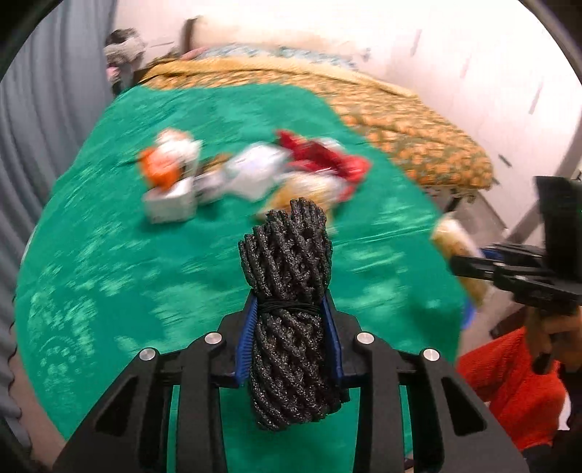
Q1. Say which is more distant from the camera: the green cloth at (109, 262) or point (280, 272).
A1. The green cloth at (109, 262).

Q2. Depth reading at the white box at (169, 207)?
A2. 20.8 centimetres.

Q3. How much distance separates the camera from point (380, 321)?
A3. 19.0 centimetres.

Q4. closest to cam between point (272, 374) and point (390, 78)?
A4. Point (272, 374).

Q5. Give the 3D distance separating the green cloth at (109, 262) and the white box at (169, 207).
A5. 9.2 centimetres.

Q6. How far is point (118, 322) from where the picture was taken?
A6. 14.5 centimetres.

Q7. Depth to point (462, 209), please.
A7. 126.1 centimetres.

